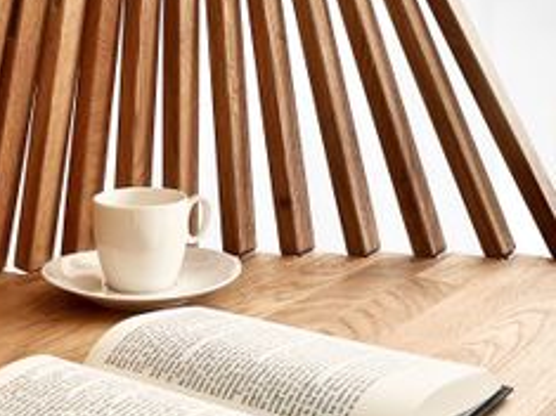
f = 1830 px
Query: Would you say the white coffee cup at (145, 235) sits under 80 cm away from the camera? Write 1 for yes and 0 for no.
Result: 0
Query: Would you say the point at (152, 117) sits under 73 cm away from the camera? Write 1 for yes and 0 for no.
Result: 0
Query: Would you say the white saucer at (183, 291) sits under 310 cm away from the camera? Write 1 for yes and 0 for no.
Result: 1
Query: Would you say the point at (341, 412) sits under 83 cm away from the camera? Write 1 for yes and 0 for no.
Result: 0
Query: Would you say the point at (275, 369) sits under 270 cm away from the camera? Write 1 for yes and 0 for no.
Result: 1
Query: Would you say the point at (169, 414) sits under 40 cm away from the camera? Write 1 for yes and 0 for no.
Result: 0
